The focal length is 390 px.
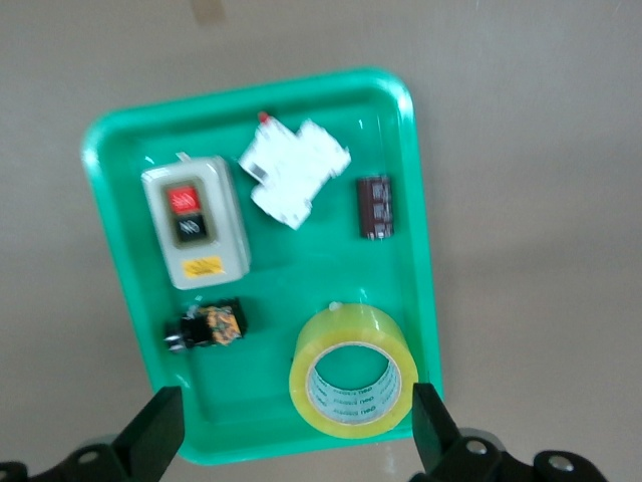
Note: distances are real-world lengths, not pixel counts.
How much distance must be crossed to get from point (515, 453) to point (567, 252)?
0.732 feet

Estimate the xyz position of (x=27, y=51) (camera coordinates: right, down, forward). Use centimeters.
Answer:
(-24.0, -15.7, 31.3)

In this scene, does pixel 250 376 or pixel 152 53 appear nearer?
pixel 152 53

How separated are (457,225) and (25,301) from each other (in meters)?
0.410

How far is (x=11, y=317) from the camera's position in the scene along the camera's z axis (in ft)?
1.210

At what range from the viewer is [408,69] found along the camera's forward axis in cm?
31.9

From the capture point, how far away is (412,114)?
0.300 metres

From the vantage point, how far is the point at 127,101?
32.2 centimetres

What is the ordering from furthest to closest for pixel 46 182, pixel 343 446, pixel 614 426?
pixel 614 426
pixel 343 446
pixel 46 182

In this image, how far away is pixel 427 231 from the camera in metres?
0.324

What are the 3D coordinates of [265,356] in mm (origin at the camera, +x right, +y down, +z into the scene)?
(-58, 109, 380)

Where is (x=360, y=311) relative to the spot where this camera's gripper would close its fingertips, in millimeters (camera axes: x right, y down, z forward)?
(43, -2, 189)

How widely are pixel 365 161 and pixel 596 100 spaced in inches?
7.92

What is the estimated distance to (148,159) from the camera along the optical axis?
330 mm

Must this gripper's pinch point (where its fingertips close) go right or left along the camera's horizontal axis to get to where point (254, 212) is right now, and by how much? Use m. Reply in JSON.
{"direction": "left", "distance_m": 0.051}

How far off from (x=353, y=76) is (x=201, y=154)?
0.463 ft

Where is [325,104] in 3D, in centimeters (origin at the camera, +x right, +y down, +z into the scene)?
(0.1, -11.4, 31.5)

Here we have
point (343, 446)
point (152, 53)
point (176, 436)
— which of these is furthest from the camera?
point (343, 446)

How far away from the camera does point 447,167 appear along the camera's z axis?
0.338 meters

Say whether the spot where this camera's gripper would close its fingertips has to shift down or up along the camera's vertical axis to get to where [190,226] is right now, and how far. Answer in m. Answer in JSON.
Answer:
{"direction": "up", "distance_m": 0.077}

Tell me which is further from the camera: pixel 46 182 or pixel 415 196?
pixel 46 182

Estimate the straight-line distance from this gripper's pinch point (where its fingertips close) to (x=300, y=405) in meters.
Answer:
0.191

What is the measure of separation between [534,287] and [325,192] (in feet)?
0.713

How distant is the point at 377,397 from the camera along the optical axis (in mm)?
366

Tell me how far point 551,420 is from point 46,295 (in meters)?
0.518

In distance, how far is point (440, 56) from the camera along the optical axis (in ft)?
1.039

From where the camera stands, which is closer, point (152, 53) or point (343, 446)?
point (152, 53)
